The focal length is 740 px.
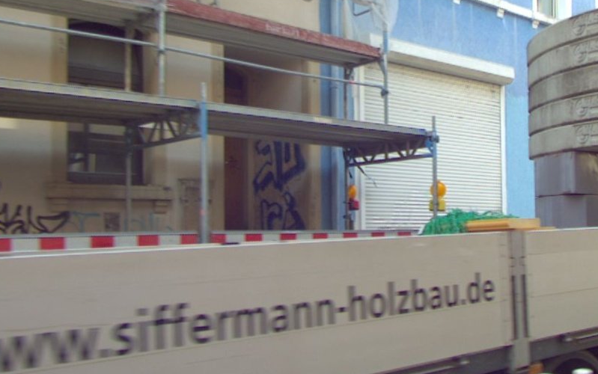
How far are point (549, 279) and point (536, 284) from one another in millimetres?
106

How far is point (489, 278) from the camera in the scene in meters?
3.42

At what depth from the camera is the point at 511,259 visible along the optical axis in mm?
3453

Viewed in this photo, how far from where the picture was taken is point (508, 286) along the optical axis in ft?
11.2

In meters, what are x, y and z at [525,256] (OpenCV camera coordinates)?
(1.08, 0.33, 3.50)

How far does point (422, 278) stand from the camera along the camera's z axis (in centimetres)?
306

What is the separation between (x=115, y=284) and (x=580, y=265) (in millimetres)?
2878

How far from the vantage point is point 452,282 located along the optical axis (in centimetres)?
319

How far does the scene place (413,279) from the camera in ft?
10.1

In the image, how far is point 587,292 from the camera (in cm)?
380

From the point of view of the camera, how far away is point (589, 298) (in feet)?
12.7

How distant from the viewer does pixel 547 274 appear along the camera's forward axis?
11.9ft

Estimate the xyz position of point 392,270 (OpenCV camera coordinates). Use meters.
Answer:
(0.38, 0.33, 2.98)

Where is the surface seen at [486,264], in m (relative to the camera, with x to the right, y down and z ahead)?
(0.85, 0.34, 3.34)
